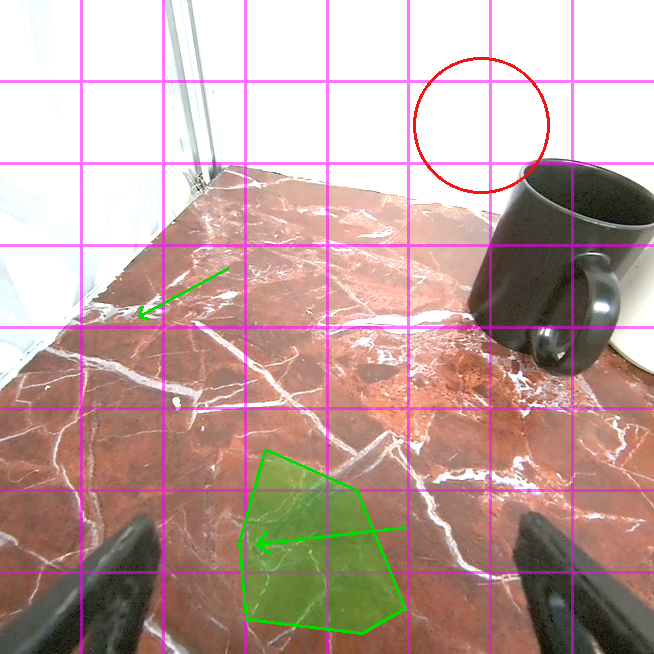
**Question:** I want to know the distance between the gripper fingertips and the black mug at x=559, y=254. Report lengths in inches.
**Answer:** 7.6 inches

